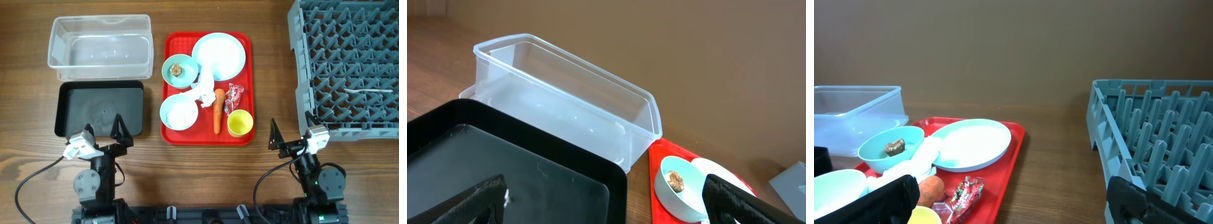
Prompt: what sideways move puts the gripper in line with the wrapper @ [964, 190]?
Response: left 7.4 cm

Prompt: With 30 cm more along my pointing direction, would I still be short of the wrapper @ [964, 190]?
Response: nope

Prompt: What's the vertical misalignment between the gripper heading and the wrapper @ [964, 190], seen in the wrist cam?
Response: down 17.2 cm

